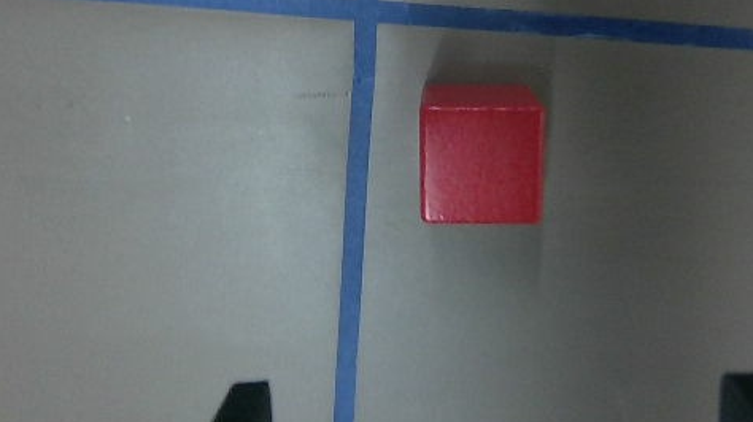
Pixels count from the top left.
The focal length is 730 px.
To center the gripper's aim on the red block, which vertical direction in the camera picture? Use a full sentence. To point straight at the red block, the robot's hand shifts in its camera picture up.
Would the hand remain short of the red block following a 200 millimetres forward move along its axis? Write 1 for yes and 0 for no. 0
